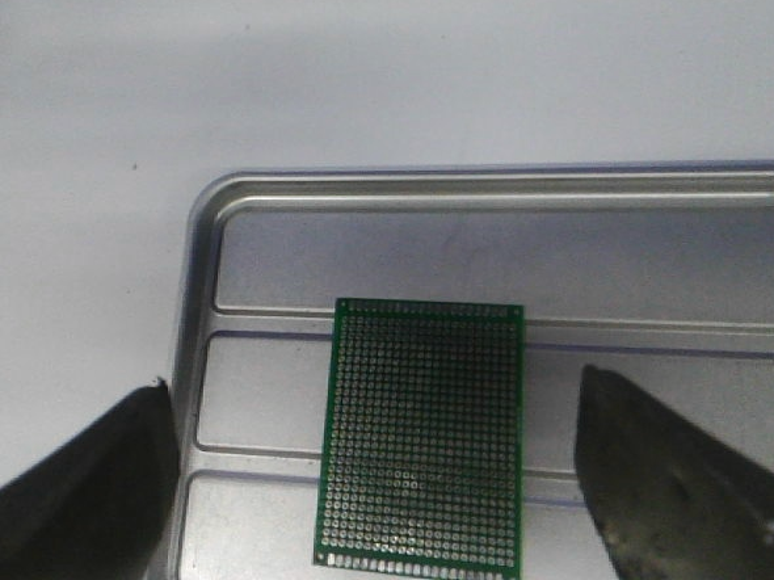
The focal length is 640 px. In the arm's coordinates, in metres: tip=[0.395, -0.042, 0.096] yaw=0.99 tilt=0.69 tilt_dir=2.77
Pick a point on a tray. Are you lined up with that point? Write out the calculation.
Tray: pixel (648, 274)
Going straight down, the gripper lands at: (427, 439)
Error right in the picture ≈ 0.071 m
Error up in the picture ≈ 0.047 m
Picture right, in the arm's axes = (cos(yaw), sin(yaw)) = (cos(0.99), sin(0.99)) = (0.549, 0.836)
Picture up, in the arm's axes = (-sin(yaw), cos(yaw)) = (-0.836, 0.549)
Move = error right × picture right + error up × picture up = 0.071 × (0.549, 0.836) + 0.047 × (-0.836, 0.549) = (0.000, 0.085) m
Goal = tip + move = (0.395, -0.042) + (0.000, 0.085) = (0.395, 0.043) m
Distance to move = √(0.000² + 0.085²) = 0.085 m
Lined up (within 0.02 m)? 0.085 ≥ 0.02, so no
